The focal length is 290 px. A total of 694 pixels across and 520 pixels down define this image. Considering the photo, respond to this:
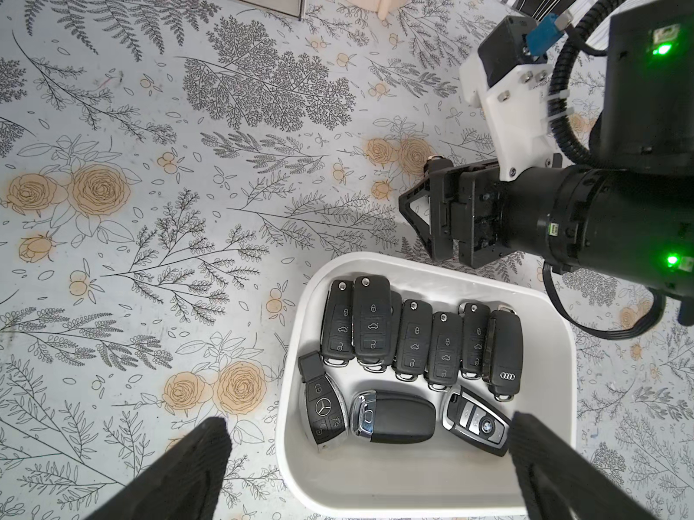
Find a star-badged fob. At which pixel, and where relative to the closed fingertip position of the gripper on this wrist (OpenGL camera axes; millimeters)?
[323,411], offset (-24, -66, -146)

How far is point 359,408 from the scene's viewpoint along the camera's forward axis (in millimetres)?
251

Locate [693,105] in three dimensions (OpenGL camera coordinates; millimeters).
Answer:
(133, 56, -105)

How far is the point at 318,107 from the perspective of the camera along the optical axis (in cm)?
29.5

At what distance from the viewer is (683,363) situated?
1.208ft

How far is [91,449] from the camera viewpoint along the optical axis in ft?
0.72

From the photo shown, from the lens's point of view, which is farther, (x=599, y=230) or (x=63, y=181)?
(x=63, y=181)

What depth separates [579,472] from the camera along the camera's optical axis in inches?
2.49

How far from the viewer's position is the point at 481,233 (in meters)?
0.20

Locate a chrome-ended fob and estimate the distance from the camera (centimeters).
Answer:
[392,417], 25.3 centimeters

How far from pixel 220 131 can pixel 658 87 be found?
0.29 metres

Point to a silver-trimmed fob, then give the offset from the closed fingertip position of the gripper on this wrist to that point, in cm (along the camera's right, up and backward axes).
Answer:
(476, 420), offset (11.7, -9.1, -17.4)

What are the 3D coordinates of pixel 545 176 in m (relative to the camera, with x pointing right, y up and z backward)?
(0.129, 0.051, -0.183)

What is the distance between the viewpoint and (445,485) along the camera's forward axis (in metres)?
0.23

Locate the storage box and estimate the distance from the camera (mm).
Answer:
(392, 481), 225 mm

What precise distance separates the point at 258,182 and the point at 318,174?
0.06 metres

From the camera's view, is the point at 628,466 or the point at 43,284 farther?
the point at 628,466

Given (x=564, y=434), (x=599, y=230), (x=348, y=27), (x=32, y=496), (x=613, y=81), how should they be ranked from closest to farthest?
(x=613, y=81) → (x=599, y=230) → (x=32, y=496) → (x=564, y=434) → (x=348, y=27)

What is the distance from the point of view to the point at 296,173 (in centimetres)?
28.1

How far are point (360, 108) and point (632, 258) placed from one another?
0.842ft

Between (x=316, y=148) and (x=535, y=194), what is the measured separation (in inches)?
7.65
